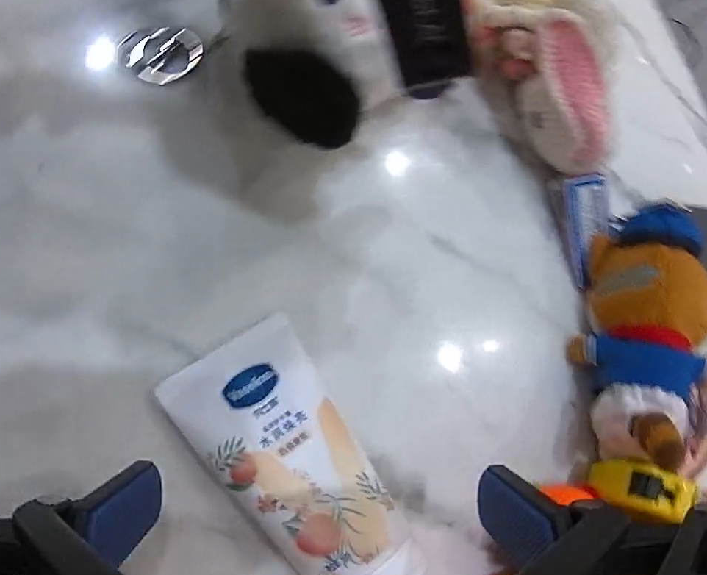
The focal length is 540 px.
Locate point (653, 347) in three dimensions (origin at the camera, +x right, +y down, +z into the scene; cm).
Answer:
(14.2, 2.5, 23.3)

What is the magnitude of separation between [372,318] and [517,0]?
0.603ft

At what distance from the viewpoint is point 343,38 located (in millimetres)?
185

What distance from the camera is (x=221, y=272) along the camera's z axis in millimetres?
217

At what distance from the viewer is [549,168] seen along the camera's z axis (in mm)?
298

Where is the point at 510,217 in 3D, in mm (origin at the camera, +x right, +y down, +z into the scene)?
(81, -37, 278)

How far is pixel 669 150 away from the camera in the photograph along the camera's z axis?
0.36 m

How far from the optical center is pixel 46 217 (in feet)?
0.64

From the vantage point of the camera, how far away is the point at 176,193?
0.715 ft

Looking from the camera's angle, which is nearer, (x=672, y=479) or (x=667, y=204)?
(x=672, y=479)

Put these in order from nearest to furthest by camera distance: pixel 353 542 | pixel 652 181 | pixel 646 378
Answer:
pixel 353 542 < pixel 646 378 < pixel 652 181

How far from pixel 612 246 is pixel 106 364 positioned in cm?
25.1

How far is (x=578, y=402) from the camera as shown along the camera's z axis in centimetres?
26.7

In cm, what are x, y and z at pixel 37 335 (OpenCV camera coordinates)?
(-11.9, 1.6, 18.4)

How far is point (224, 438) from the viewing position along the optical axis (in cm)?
19.2

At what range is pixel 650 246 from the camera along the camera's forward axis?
25.0 centimetres

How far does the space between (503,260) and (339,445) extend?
0.13 meters

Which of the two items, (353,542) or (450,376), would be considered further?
(450,376)

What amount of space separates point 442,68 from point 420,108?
0.16 meters

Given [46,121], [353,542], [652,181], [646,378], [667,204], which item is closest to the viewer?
[353,542]

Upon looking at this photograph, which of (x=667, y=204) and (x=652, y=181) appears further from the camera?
(x=652, y=181)

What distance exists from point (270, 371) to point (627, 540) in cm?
15.1
